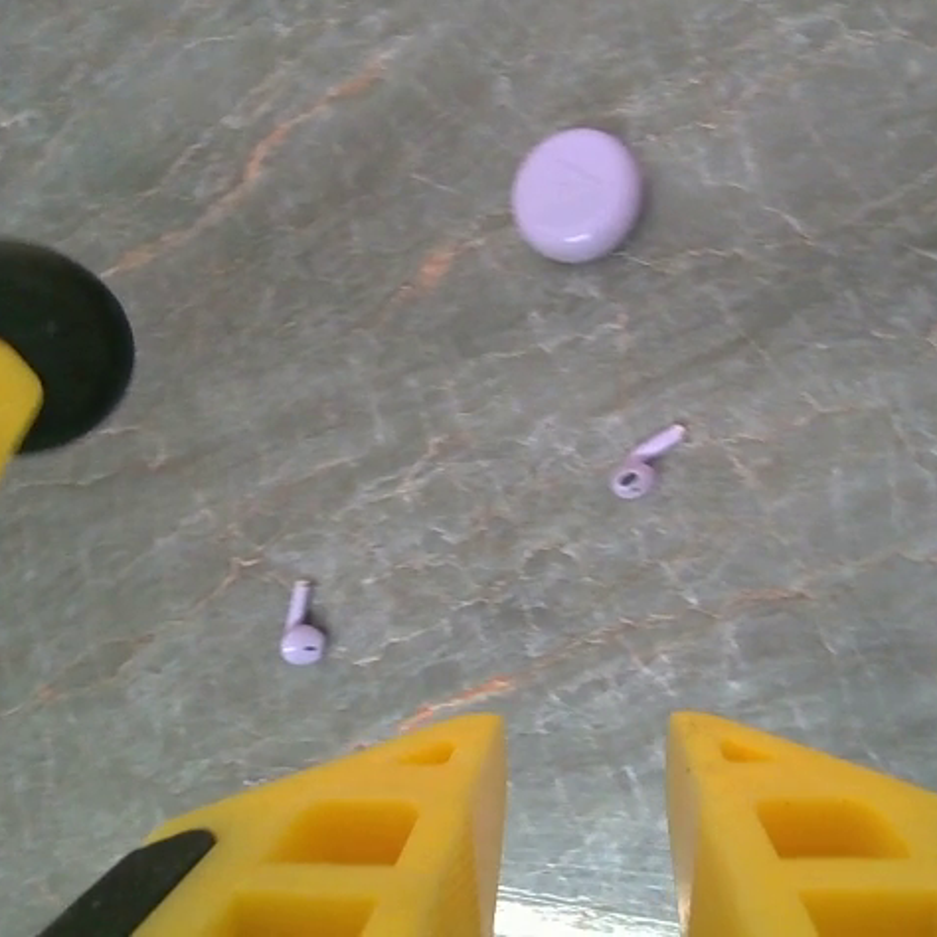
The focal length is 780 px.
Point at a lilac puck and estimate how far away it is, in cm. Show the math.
Pixel: (576, 192)
Edge pixels: (511, 196), (643, 196)
Size in pixels = 643 - 511 = 132 px
Real size ≈ 5.0 cm
Depth = focal length * real size / size in pixels = 780 * 5.0 / 132 = 29.5 cm
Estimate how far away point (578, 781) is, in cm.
27.4
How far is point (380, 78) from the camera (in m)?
0.338
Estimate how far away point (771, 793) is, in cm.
7.0
